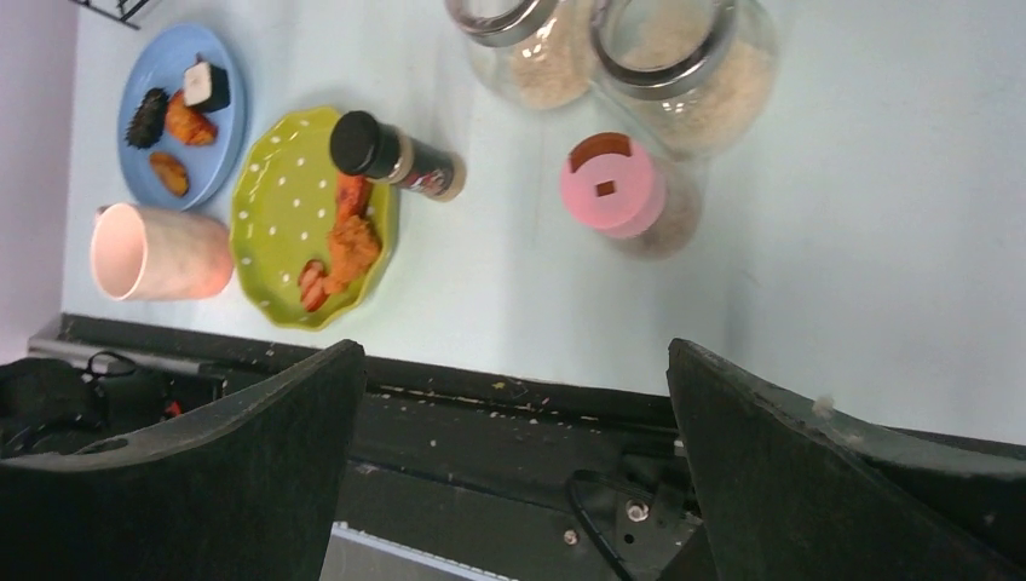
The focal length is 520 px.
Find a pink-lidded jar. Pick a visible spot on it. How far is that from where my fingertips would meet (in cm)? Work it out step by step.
Where the fingertips would meet: pixel (515, 352), depth ≈ 14.9 cm
Pink-lidded jar: pixel (628, 193), depth ≈ 24.5 cm
Ahead = object depth − fingertip depth = 24.5 − 14.9 = 9.6 cm
Right of the fingertips ≈ 5.3 cm
Down from the fingertips ≈ -6.4 cm
Straight-line distance = √(ahead² + right² + down²) = √(9.6² + 5.3² + (-6.4)²) = 12.7 cm
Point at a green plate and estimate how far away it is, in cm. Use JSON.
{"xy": [283, 200], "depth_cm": 48.5}
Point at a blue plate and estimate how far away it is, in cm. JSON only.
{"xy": [186, 41], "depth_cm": 54.5}
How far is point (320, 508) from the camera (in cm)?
11.7
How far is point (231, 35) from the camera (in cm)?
53.7
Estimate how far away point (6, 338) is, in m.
0.684
